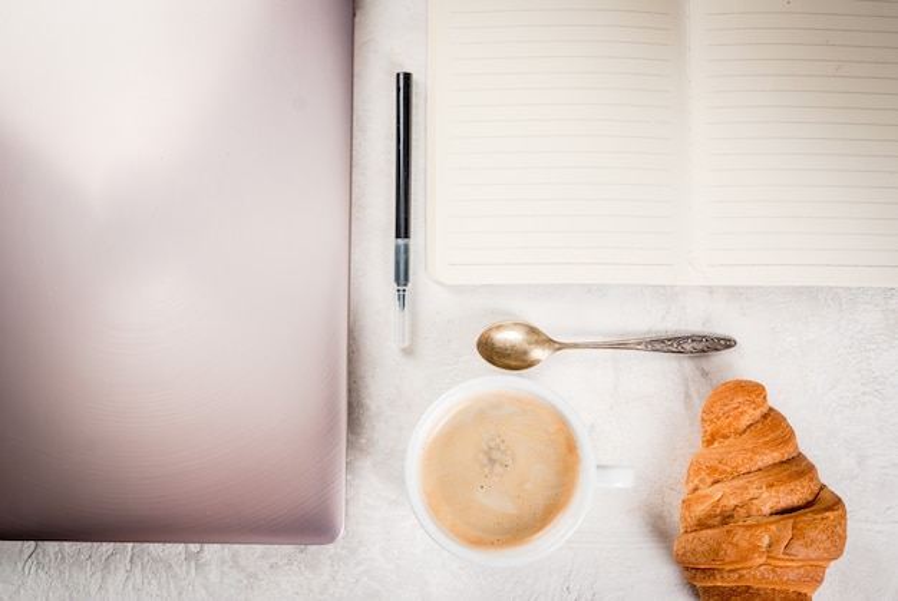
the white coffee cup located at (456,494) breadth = 9.1 centimetres
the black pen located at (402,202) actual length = 14.1 centimetres
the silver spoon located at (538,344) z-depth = 47.8 centimetres
